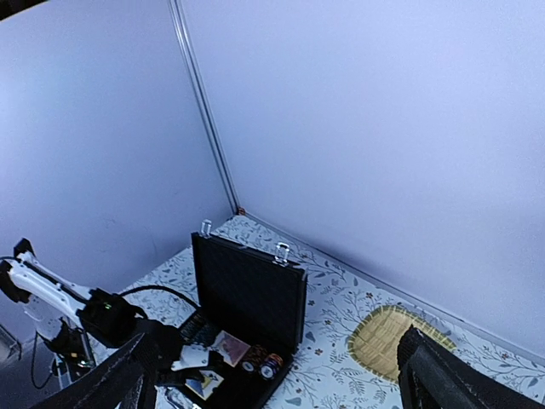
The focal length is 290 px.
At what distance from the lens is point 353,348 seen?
1.736 feet

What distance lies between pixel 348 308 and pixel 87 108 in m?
0.907

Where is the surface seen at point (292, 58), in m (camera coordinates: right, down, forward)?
(0.040, -0.313, 0.578)

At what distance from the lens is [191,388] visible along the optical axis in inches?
20.46

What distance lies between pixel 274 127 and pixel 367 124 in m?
0.287

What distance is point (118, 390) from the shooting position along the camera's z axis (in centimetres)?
6.4

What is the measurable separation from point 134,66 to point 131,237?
1.868 feet

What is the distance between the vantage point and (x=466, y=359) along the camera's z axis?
453 millimetres

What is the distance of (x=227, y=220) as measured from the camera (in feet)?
3.602

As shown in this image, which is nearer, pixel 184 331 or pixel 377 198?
pixel 377 198

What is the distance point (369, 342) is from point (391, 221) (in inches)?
10.47

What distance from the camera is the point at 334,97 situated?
0.555 metres

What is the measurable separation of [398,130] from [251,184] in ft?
1.960

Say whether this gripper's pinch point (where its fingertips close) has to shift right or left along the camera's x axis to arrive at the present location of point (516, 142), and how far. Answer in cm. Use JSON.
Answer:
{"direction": "right", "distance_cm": 35.8}

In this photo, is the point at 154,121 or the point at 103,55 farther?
the point at 154,121

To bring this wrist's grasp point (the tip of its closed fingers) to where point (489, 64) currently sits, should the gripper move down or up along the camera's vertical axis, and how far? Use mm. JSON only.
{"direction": "up", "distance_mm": 247}

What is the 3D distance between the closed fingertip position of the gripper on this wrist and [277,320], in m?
0.511

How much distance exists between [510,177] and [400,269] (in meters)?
0.359

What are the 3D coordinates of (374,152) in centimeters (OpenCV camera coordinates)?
(19.9, -9.8, 54.8)

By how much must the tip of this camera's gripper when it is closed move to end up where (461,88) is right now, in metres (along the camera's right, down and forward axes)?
(0.282, -0.224, 0.258)

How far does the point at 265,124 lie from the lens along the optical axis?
0.771 m

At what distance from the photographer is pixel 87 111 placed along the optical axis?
27.88 inches

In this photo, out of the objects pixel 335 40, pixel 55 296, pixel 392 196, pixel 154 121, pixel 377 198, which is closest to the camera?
pixel 55 296

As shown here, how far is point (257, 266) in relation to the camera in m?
0.561

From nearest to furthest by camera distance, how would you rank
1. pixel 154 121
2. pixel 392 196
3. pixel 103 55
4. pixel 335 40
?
pixel 335 40, pixel 392 196, pixel 103 55, pixel 154 121

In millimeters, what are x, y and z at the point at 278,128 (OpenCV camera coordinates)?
(13, -191, 733)

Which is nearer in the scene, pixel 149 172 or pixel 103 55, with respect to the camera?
pixel 103 55
